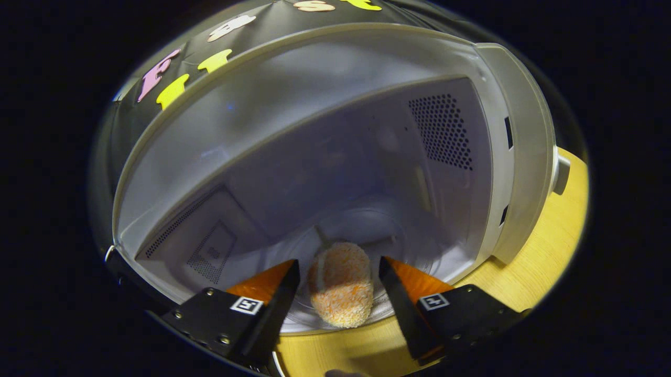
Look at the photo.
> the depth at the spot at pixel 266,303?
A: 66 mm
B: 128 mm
A
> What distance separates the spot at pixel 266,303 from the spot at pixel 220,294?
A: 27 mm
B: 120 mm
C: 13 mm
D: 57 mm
A
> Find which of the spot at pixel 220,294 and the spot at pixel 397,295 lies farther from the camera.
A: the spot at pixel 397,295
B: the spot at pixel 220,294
A
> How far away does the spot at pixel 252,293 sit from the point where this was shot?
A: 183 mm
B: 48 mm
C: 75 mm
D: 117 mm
C
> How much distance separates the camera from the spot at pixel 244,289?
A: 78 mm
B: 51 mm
A
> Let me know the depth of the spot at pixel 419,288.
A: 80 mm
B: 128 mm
A
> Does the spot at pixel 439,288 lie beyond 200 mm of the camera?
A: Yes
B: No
B
